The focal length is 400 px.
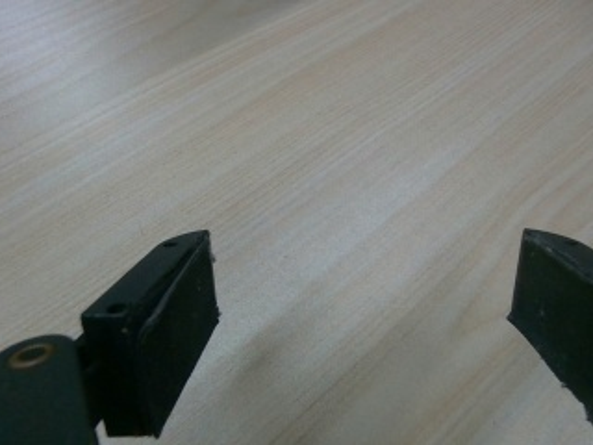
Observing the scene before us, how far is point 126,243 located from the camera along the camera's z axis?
14.3 centimetres

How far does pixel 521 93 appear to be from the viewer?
0.554 ft

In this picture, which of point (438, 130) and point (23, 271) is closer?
point (23, 271)

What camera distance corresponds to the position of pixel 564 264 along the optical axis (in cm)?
6.9

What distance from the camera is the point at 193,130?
168 millimetres

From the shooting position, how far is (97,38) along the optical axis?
20.2 centimetres

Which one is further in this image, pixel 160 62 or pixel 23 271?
pixel 160 62

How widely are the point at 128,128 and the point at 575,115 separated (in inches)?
7.37

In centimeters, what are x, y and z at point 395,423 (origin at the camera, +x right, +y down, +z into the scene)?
(2.7, 5.5, 10.8)

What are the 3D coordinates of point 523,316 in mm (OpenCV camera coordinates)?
(51, 21, 85)

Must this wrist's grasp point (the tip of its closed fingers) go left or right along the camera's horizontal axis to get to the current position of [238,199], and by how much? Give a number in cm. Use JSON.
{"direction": "left", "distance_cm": 4.1}

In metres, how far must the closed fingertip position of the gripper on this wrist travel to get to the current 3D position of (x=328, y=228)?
0.030

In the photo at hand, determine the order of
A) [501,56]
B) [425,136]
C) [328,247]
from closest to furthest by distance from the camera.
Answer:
[328,247] < [425,136] < [501,56]

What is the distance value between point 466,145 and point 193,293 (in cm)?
12.3

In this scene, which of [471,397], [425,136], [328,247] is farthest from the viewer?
[425,136]

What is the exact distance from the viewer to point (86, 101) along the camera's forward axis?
0.180 m

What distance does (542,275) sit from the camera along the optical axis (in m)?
0.076

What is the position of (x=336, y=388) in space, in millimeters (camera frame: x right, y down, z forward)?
(12, 48, 114)

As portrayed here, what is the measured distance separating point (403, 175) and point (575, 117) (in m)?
0.083

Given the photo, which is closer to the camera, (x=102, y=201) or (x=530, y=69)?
(x=102, y=201)

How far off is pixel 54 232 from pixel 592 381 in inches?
6.29

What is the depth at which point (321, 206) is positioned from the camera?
0.146 metres

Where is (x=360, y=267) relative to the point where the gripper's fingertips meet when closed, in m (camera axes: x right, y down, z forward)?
(0.001, 0.008, 0.021)

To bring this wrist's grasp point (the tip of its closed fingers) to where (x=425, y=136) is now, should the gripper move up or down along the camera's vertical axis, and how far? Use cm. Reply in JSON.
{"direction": "up", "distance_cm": 4.3}

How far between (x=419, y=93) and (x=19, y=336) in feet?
0.558

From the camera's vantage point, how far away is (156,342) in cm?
7.0

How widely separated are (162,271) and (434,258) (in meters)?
0.091
